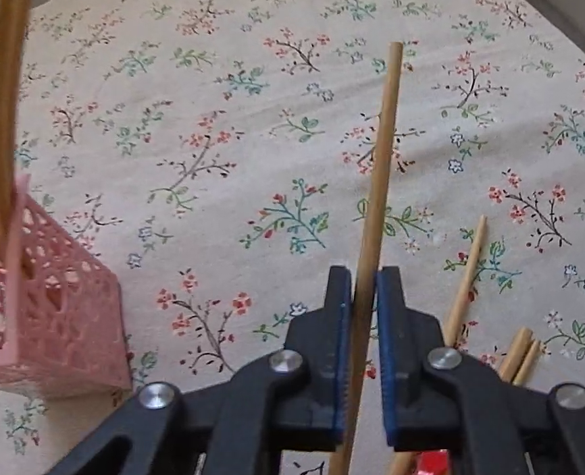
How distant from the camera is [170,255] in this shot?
0.758 ft

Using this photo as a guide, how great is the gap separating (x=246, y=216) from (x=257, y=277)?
0.123ft

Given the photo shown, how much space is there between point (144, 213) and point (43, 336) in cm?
12.2

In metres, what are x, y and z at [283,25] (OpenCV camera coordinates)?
(-0.012, -0.172, 0.313)

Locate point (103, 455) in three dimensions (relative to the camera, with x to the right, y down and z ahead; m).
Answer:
(-0.031, 0.036, 0.056)

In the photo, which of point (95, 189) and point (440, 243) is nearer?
point (440, 243)

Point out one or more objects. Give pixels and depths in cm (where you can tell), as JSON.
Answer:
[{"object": "single wooden chopstick", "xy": [376, 182]}, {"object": "pink lattice basket", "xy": [24, 310], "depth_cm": 12.7}]

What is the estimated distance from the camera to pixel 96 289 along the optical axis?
0.196 meters

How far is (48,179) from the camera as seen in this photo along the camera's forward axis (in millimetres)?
271

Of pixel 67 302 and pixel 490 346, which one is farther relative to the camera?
pixel 490 346

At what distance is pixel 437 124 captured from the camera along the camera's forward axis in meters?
0.248

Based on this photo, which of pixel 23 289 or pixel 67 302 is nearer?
pixel 23 289

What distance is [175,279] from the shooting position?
0.224 m

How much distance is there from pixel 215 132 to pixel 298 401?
9.04 inches

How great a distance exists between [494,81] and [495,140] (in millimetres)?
59

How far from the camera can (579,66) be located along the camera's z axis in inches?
10.17

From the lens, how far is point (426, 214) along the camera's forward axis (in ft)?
0.736

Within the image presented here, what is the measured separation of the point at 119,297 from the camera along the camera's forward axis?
8.81 inches
